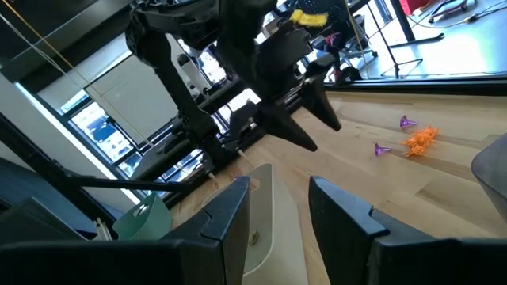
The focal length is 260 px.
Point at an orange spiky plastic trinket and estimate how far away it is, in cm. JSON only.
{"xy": [420, 141], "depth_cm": 34.7}
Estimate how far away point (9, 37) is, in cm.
311.8
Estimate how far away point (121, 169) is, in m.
3.562
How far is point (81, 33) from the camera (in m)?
3.276
